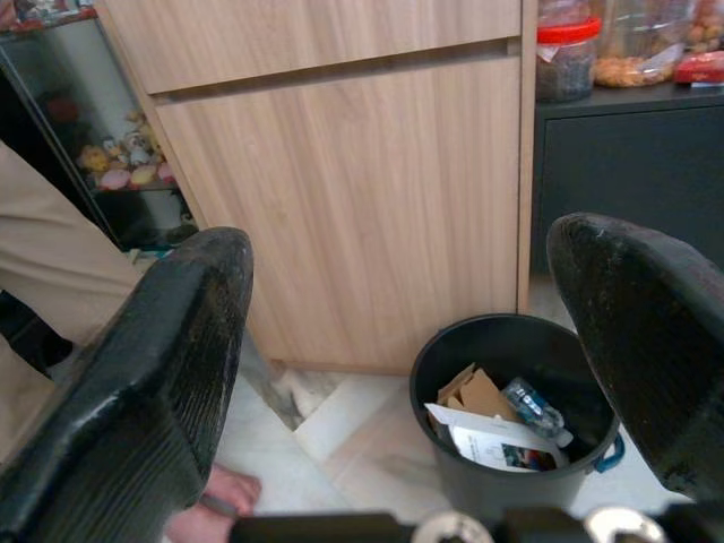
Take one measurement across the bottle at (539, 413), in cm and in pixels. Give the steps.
True span ≈ 5.1 cm
Edge pixels: (528, 425), (549, 404)
Span in the image = sqrt((549 - 528)^2 + (425 - 404)^2) = 30 px
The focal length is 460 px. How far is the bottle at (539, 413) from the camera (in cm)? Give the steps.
Distance = focal length * true span / span in the image = 460 * 5.1 / 30 = 78.2 cm
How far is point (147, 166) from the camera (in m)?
1.16
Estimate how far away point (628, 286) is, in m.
0.07
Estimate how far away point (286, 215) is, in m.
0.75
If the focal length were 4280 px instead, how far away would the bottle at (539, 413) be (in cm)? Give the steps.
Distance = focal length * true span / span in the image = 4280 * 5.1 / 30 = 727.6 cm
